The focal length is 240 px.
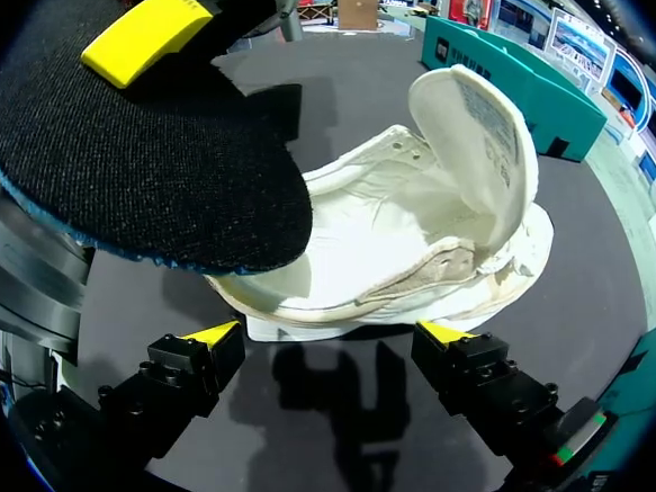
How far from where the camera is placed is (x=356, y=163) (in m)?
0.14

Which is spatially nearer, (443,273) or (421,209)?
(443,273)

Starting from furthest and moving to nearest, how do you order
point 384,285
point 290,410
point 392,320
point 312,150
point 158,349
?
point 312,150 → point 290,410 → point 392,320 → point 384,285 → point 158,349

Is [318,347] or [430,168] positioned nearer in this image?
[430,168]

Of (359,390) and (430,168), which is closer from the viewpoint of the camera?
(430,168)

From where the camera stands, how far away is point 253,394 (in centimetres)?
15.6

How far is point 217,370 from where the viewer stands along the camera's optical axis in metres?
0.08

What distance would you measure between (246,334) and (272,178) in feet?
0.47

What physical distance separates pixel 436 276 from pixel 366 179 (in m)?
0.08

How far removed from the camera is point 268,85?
386 mm

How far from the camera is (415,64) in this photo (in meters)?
0.43

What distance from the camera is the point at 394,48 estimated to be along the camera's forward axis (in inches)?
19.50

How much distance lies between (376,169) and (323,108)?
0.25 m

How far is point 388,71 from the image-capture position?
15.66 inches

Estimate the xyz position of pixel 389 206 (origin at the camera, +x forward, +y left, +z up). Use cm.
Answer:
(16.3, -4.3, 2.8)

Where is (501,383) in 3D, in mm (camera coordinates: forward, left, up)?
(51, -55, -44)

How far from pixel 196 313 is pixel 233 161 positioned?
17.3cm

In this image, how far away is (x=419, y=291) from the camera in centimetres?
10.0

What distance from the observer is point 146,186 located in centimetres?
4.1

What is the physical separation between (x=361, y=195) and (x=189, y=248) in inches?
4.86

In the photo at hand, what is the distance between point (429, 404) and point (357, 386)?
6.1 cm

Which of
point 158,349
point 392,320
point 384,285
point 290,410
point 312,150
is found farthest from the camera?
point 312,150

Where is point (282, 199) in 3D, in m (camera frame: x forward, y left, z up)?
(0.089, 0.017, 0.018)
